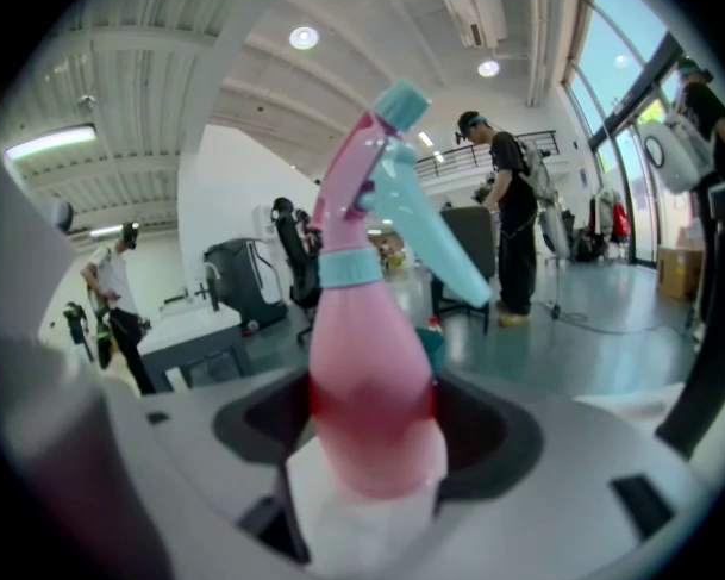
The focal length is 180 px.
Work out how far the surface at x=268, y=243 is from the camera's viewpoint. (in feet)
10.2 feet
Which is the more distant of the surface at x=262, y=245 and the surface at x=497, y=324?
The surface at x=262, y=245
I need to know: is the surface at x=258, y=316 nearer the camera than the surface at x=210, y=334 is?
No
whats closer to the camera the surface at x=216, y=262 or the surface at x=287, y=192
The surface at x=216, y=262
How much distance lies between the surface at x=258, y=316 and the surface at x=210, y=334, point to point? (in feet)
4.9 feet
